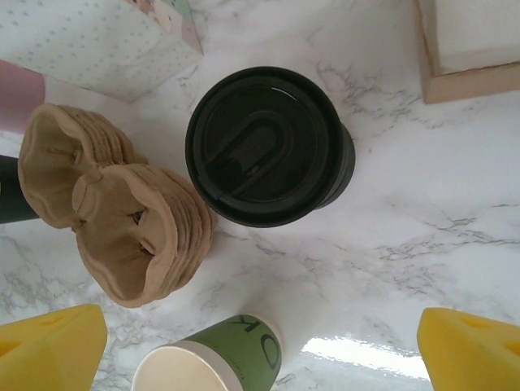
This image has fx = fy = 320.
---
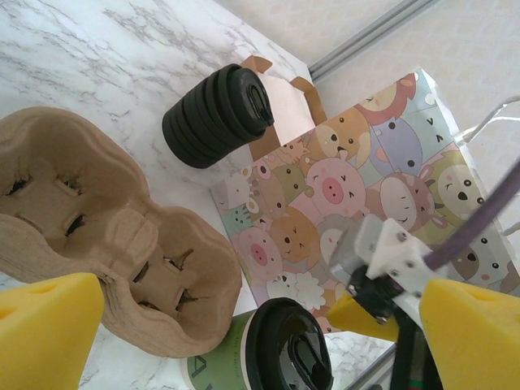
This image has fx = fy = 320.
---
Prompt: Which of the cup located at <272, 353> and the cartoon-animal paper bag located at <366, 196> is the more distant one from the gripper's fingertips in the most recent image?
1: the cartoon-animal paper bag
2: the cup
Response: 1

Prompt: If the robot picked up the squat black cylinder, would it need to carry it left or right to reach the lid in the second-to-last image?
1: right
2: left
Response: 1

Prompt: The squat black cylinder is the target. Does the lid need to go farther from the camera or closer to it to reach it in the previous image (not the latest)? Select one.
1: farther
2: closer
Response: 1

